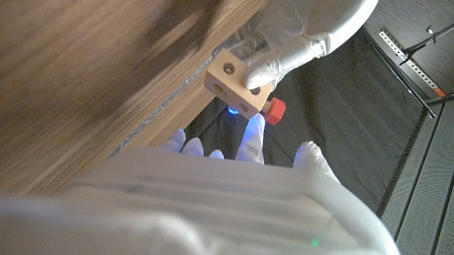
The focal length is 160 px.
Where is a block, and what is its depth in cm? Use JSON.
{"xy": [236, 81], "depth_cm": 15.6}
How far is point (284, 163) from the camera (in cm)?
60.0
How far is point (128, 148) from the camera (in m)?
0.29
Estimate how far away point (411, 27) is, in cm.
133.3
